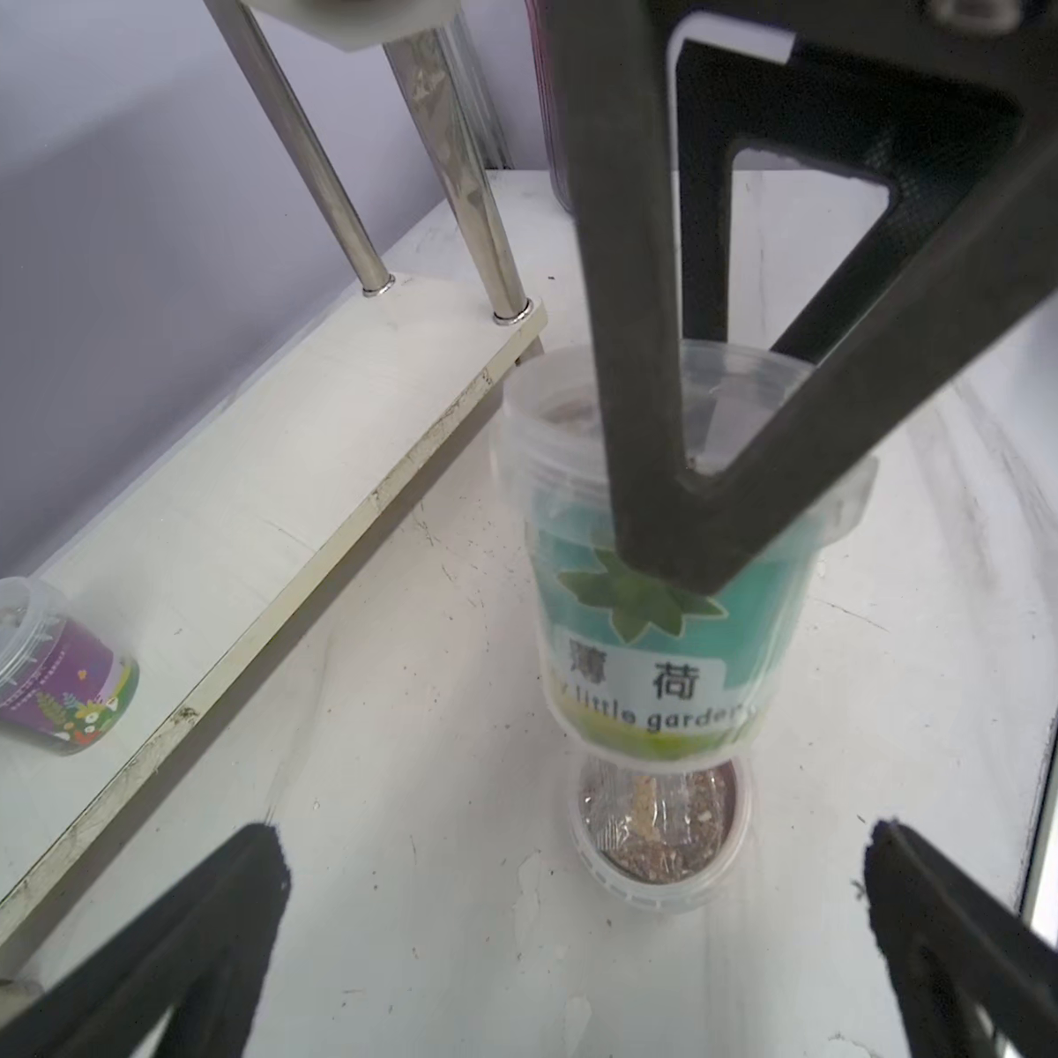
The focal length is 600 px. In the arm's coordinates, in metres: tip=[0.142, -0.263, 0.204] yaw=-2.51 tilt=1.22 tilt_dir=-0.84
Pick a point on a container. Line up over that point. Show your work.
Container: at (10, 666)
Going straight down, the gripper lands at: (712, 998)
Error right in the picture ≈ -0.277 m
Error up in the picture ≈ 0.105 m
Picture right, in the arm's axes = (cos(yaw), sin(yaw)) = (cos(-2.51), sin(-2.51)) = (-0.807, -0.590)
Picture up, in the arm's axes = (-sin(yaw), cos(yaw)) = (0.590, -0.807)
Move = error right · picture right + error up · picture up = -0.277 · (-0.807, -0.590) + 0.105 · (0.590, -0.807) = (0.285, 0.079) m
New position = tip + move = (0.142, -0.263) + (0.285, 0.079) = (0.427, -0.184) m
Length of the move = √(0.285² + 0.079²) = 0.296 m
Lined up before the move (within 0.02 m)? 0.296 ≥ 0.02, so no
